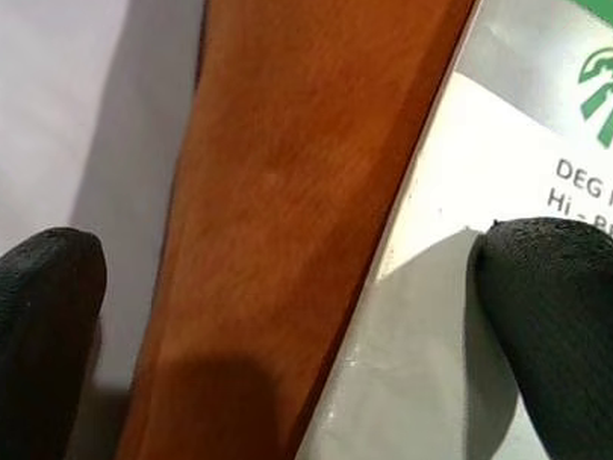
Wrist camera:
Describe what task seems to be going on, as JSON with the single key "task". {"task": "reaching for or handling a pale packet with printed text"}
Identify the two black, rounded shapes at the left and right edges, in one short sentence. They appear to be the fingers of the gripper.
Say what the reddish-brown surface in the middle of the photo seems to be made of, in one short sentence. It seems to be made of wood.
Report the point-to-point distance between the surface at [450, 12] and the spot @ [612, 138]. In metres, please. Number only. 0.040
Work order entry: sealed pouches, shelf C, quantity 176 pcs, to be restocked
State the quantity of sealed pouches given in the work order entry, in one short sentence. The quantity given is 176 pcs.
